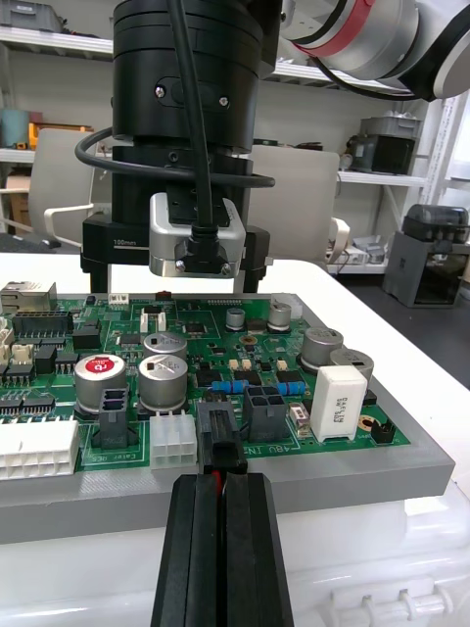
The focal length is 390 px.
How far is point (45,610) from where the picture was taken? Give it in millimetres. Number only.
119
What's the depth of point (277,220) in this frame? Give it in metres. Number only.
1.641
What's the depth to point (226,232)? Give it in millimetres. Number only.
162
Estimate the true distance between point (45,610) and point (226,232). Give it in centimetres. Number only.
14.5
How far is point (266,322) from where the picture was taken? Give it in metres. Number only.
0.211
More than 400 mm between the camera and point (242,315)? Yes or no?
no
